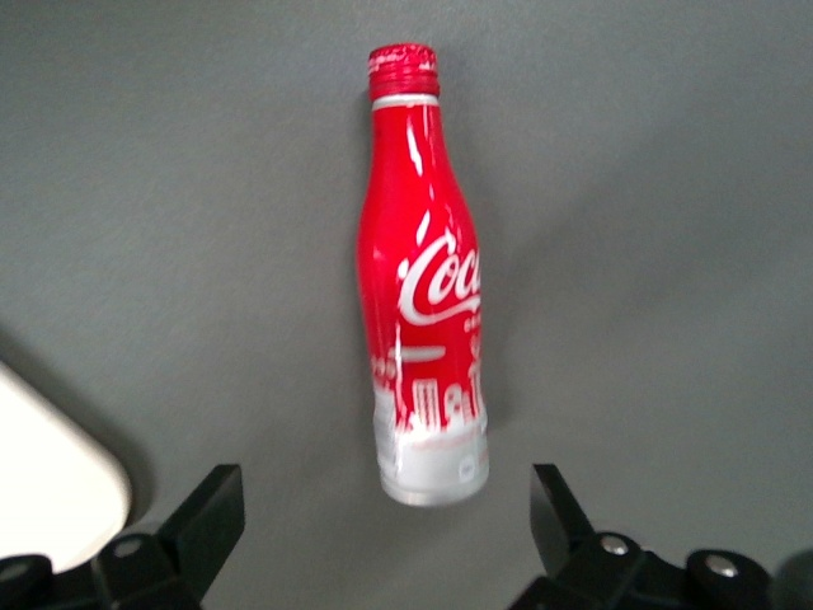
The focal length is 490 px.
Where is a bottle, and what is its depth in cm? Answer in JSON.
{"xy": [419, 254], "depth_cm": 18.2}
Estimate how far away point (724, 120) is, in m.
0.235
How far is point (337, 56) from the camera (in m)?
0.211
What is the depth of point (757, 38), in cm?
22.8
